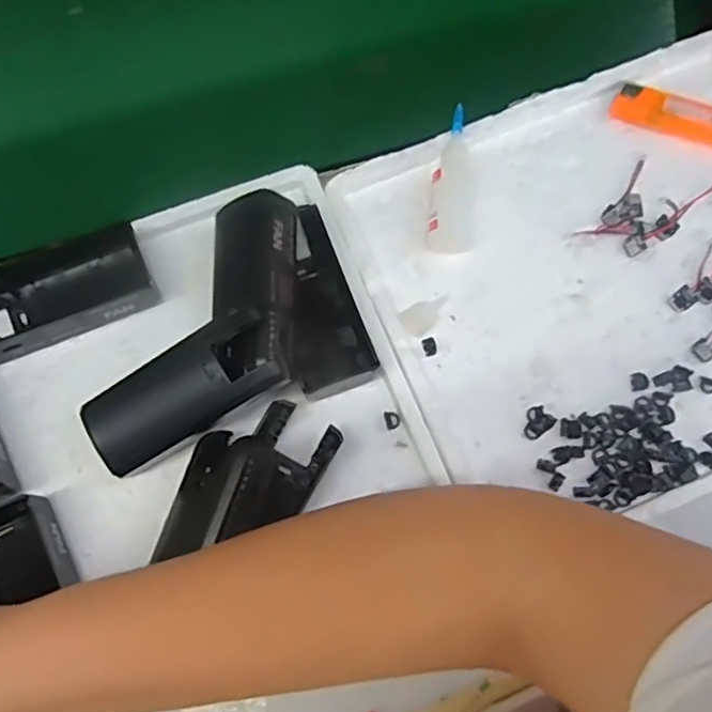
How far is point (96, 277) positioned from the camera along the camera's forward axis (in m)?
0.40

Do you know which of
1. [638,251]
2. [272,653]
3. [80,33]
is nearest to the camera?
[272,653]

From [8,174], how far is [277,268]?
323mm

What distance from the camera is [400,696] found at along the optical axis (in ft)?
1.11

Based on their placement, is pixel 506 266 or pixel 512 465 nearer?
pixel 512 465

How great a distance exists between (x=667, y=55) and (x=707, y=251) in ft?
0.43

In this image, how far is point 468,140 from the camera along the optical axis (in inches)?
16.29

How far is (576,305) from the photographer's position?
0.39m

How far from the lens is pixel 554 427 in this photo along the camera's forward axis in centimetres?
36.8

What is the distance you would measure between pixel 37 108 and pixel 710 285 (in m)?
0.52

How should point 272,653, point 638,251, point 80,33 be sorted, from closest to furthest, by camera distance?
point 272,653, point 638,251, point 80,33

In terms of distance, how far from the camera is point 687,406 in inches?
14.59

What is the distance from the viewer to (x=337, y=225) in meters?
0.40

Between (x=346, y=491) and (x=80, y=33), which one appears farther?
(x=80, y=33)

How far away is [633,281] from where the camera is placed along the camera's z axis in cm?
39.6

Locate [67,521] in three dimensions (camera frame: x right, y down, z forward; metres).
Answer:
(-0.153, 0.089, 0.344)

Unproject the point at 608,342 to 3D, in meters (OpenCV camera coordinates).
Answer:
(0.147, -0.006, 0.385)

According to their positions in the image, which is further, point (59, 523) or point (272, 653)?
point (59, 523)

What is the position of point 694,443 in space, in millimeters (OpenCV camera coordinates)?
(187, 50, 363)

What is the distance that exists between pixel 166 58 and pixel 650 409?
0.51 m

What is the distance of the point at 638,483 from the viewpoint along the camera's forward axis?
35.7 cm

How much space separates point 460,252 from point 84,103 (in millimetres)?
371

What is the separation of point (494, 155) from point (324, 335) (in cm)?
15.3
